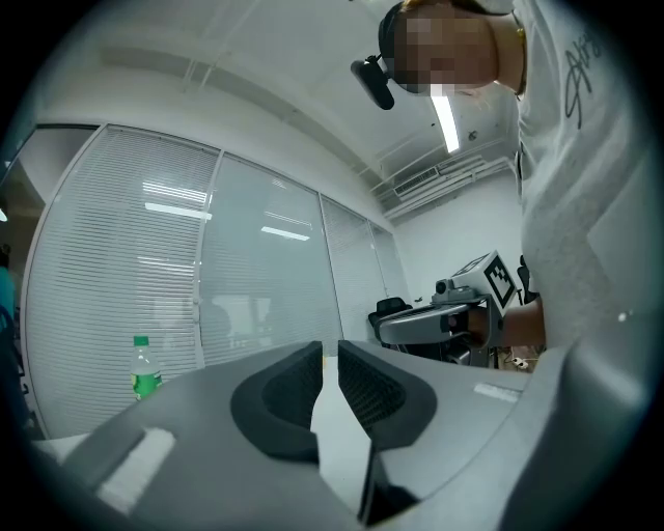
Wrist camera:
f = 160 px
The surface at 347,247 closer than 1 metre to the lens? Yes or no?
No

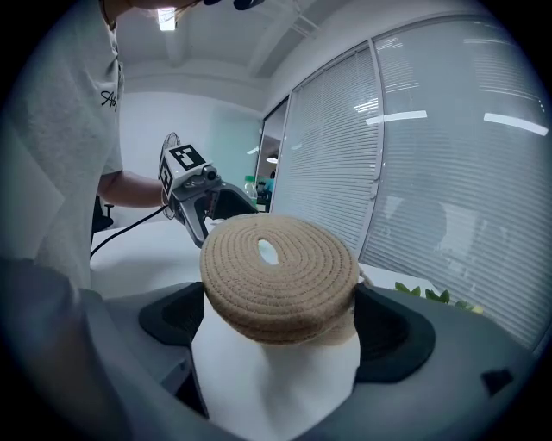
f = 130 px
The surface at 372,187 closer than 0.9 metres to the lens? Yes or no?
Yes

